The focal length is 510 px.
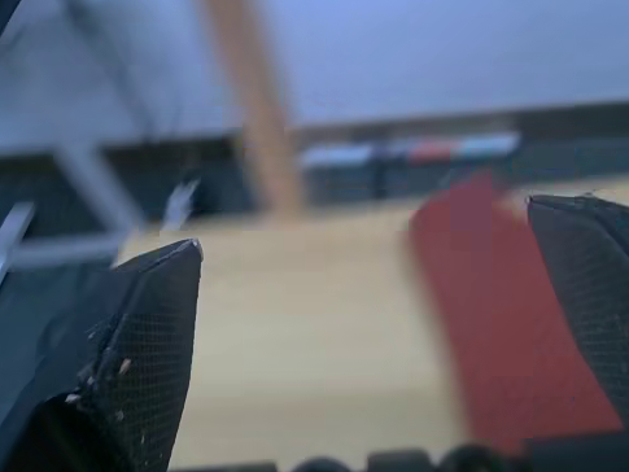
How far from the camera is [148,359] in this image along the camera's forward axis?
0.246 ft

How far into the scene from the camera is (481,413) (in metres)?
0.21

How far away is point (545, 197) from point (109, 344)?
0.09 m

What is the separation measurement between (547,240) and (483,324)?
5.49 inches

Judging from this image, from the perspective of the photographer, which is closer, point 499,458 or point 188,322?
point 499,458

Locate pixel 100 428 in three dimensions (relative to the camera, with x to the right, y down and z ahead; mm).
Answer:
(-26, 23, 64)

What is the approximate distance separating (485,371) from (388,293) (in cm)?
6.1

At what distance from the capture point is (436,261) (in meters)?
0.26

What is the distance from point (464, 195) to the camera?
0.28 meters

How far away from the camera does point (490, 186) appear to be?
27.9cm

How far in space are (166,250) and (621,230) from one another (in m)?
0.08

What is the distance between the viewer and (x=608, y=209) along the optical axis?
0.08 m

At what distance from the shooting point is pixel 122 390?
0.222 ft

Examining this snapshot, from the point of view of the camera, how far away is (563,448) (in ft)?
0.17

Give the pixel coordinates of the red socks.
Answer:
[494, 314]

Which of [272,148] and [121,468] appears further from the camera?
[272,148]

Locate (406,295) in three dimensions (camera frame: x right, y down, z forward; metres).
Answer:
(0.046, 0.029, 0.256)

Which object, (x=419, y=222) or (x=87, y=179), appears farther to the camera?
(x=87, y=179)
